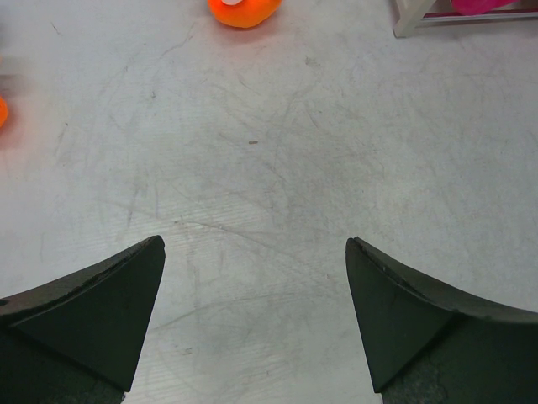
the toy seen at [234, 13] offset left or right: 0.04 meters left
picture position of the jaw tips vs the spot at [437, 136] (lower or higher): lower
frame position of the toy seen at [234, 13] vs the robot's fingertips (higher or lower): higher
